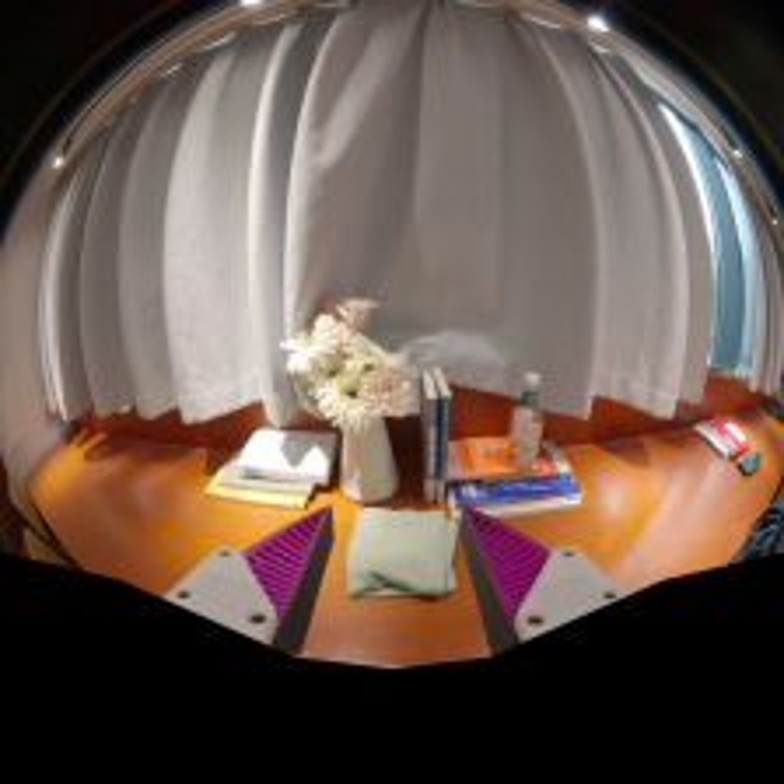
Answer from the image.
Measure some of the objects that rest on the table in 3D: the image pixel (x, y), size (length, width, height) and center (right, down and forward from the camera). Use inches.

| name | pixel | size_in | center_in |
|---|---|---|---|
| folded green cloth | [386, 551] | [7.5, 7.0, 1.4] | [0.6, 10.6, 18.8] |

